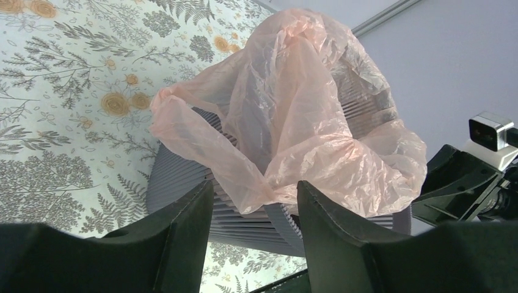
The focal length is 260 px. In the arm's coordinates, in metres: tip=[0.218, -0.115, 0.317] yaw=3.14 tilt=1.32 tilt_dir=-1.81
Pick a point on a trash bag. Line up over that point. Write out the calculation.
Trash bag: at (275, 91)
Where the gripper would land: (224, 190)
Offset right in the image ~ 0.017 m
Offset up in the image ~ 0.067 m
Image right, in the arm's axes = (cos(yaw), sin(yaw)) = (cos(3.14), sin(3.14)) = (-1.000, 0.002)
Image up, in the arm's axes = (-sin(yaw), cos(yaw)) = (-0.002, -1.000)
Move = offset right * image right + offset up * image up = 0.017 * (-1.000, 0.002) + 0.067 * (-0.002, -1.000) = (-0.017, -0.067) m
Target = tip + move = (0.218, -0.115) + (-0.017, -0.067) = (0.201, -0.182) m
Length of the move = sqrt((-0.017)**2 + (-0.067)**2) = 0.069 m
Lined up before moving (within 0.02 m)? 0.069 >= 0.02, so no
